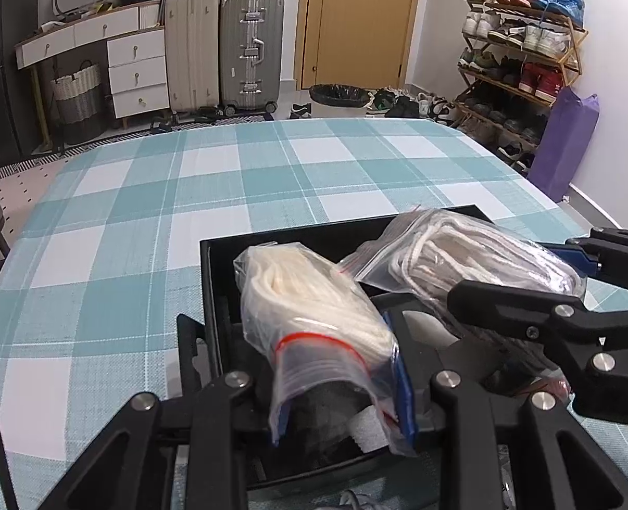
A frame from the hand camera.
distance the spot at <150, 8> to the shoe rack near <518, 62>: 191 cm
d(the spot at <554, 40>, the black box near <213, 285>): 151 cm
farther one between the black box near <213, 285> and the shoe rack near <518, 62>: the shoe rack
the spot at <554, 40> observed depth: 81 cm
